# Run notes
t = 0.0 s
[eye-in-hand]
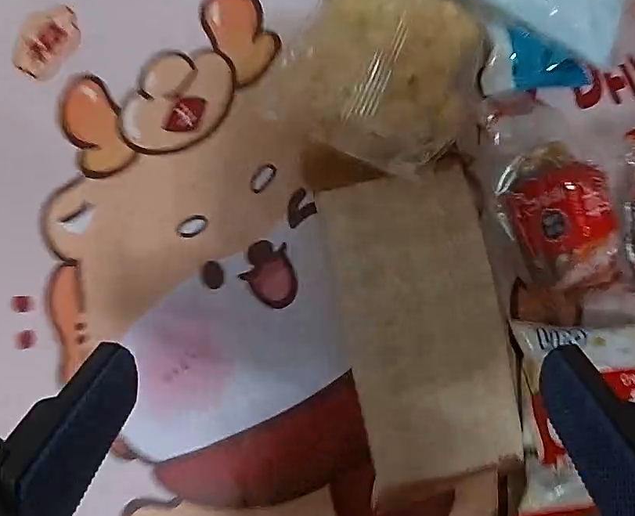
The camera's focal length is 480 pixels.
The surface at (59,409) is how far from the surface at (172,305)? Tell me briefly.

Just about 0.088 m.

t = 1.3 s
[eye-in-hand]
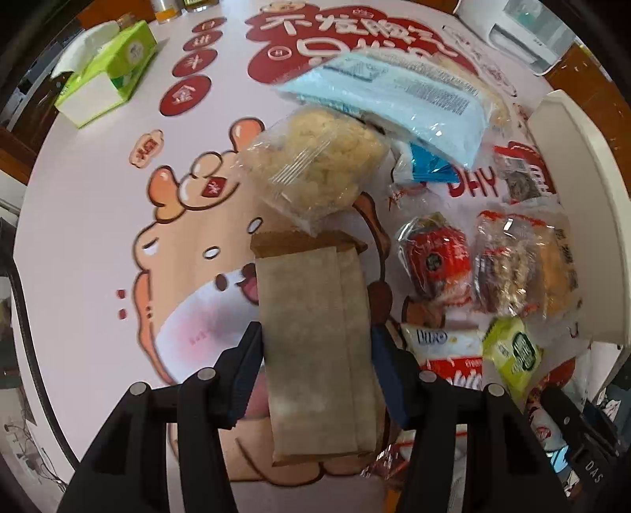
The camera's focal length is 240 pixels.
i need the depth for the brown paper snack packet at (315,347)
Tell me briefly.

0.112 m, roughly.

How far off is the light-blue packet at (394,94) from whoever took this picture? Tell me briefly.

Its depth is about 0.122 m.

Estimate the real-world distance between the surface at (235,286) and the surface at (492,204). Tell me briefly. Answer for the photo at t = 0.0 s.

Straight line: 0.103 m.

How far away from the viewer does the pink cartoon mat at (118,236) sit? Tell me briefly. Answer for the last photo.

The pink cartoon mat at (118,236) sits about 0.138 m away.

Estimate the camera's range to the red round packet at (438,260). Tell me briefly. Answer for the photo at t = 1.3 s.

The red round packet at (438,260) sits about 0.115 m away.

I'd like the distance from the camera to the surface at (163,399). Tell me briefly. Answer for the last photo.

Close to 0.064 m.

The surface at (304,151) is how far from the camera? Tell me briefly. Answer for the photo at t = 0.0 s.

Approximately 0.180 m.

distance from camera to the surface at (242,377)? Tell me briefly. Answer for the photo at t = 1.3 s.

It's 0.082 m away.

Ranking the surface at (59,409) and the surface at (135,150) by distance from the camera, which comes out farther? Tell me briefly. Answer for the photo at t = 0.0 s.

The surface at (135,150).

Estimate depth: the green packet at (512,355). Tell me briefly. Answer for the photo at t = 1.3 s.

I'd estimate 0.124 m.

